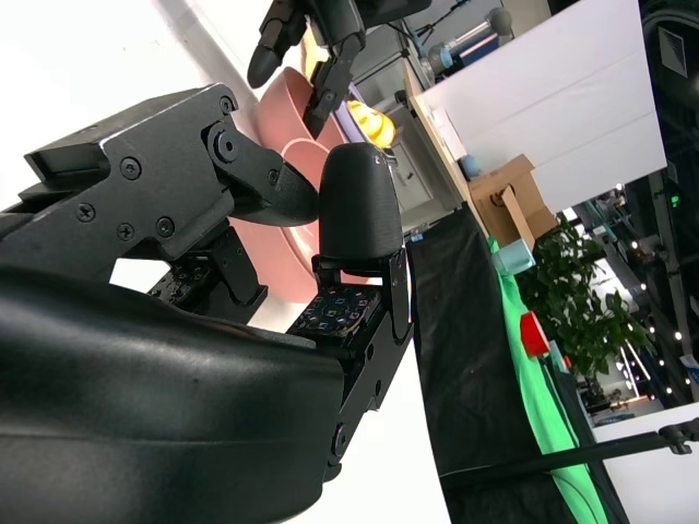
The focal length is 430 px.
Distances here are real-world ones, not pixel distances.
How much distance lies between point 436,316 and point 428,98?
129.5cm

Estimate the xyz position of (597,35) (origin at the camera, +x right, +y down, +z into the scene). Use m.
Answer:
(1.054, -0.984, 1.827)

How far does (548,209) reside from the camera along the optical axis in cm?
206.5

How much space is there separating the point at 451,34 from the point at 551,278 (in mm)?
1958

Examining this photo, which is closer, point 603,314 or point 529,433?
point 529,433

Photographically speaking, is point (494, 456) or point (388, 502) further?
point (494, 456)

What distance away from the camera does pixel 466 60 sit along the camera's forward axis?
2102 millimetres

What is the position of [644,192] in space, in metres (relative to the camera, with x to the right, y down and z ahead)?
(3.029, -0.745, 4.414)

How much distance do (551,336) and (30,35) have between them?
346.7 centimetres

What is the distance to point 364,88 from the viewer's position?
6.289 feet

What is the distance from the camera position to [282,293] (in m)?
0.310

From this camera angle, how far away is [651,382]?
14.986ft

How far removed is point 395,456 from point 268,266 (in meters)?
0.250

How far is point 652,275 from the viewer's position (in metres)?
4.552

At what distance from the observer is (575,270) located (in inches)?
131.68

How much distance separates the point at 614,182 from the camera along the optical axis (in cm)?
221.6

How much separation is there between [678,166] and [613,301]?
176.9cm

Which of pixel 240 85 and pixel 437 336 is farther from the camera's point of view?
pixel 437 336

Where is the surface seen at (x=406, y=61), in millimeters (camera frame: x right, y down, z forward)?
(237, -888, 1876)

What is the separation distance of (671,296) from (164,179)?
5.563 meters

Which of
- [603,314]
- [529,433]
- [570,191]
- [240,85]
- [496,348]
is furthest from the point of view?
[603,314]

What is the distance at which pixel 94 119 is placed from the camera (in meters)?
0.256

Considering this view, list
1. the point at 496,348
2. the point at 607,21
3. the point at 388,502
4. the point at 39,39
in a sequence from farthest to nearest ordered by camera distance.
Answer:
1. the point at 607,21
2. the point at 496,348
3. the point at 388,502
4. the point at 39,39
